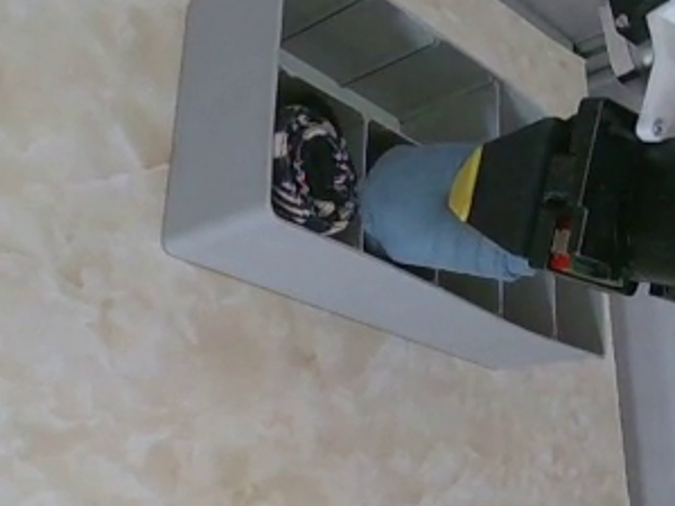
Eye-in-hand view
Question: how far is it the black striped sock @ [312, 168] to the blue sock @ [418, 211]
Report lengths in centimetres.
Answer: 5.7cm

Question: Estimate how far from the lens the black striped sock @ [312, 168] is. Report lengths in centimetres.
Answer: 40.6cm

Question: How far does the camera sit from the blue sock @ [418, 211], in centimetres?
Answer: 42.5cm

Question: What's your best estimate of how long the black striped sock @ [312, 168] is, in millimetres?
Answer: 63mm

